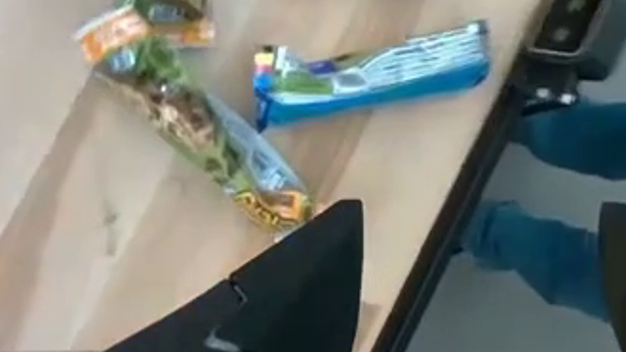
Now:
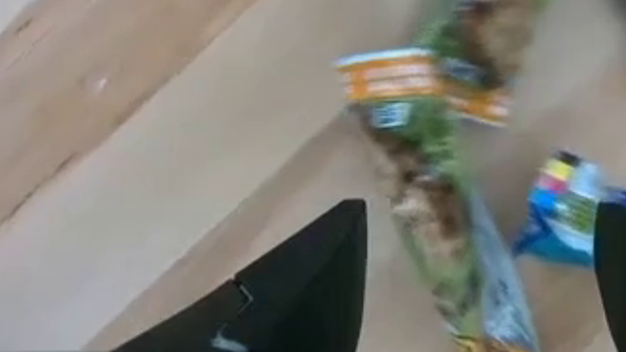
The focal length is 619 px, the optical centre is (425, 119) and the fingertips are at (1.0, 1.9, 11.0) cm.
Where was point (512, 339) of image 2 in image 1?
[282, 186]
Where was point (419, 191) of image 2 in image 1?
[168, 106]
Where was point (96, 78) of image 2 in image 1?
out of view
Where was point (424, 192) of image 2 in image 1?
[172, 105]
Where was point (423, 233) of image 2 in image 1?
[181, 132]
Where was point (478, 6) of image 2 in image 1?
out of view
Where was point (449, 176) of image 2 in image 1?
[184, 87]
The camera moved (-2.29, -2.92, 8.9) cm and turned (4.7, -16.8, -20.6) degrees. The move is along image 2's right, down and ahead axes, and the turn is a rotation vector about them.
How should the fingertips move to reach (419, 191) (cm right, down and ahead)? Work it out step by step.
Same point in image 1: (168, 106)
Lens distortion: small
With the camera's turn undone = (168, 106) rotated by (-4.7, 16.8, 20.6) degrees = (370, 103)
Parallax in y = 103 - 191 = -88 px
Pixels from centre = 103 - 119 = -16 px
Depth = (focal length * move down - pixels from centre * move ahead) / parallax = (619 * (-2.92) - (-16) * 8.9) / (-88) = (-1807.48 - (-142.4)) / (-88) = -1665.08 / (-88) = 18.9 cm
Right of the camera = (x - centre x) * depth / focal length = (419 - 425) * 18.9 / 619 = -0.2 cm
Down from the camera = (y - centre y) * depth / focal length = (191 - 119) * 18.9 / 619 = 2.2 cm
From the fingertips = (right, down, depth) - fingertips = (-0.2, 2.2, 18.9) - (1.0, 1.9, 11.0) = (-1.2, 0.3, 7.9) cm
Would the fingertips close on that exact spot? no
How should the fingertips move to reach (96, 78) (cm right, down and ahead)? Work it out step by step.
Same point in image 1: out of view, so can't triangulate
Estimated depth ~ 18.8 cm
Right of the camera = (x - centre x) * depth / focal length = (96 - 425) * 18.8 / 619 = -10.0 cm
Down from the camera = (y - centre y) * depth / focal length = (78 - 119) * 18.8 / 619 = -1.2 cm
From the fingertips = (right, down, depth) - fingertips = (-10.0, -1.2, 18.8) - (1.0, 1.9, 11.0) = (-11.0, -3.1, 7.8) cm
Would the fingertips close on that exact spot? no
